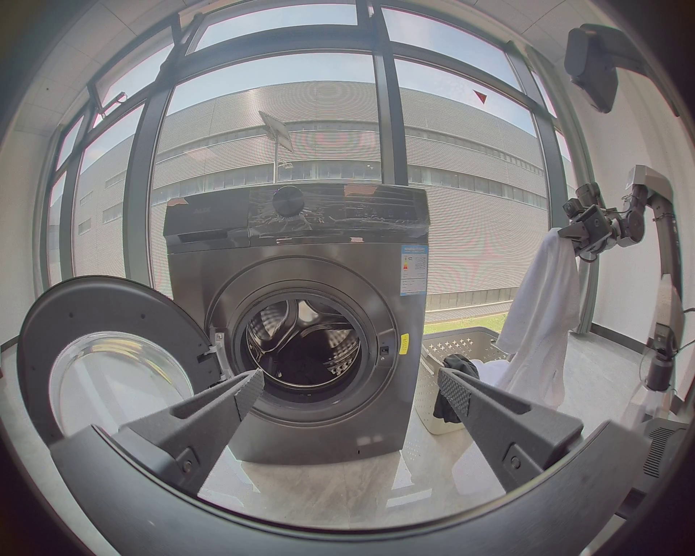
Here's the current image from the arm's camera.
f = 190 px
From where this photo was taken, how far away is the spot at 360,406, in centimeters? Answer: about 38.4 centimeters
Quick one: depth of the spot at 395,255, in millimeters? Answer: about 352 millimeters
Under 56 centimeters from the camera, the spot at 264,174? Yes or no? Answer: no
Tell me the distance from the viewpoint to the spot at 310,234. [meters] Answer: about 0.321 meters
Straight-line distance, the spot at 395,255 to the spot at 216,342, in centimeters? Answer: about 40.0 centimeters
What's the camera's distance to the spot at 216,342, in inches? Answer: about 12.7 inches
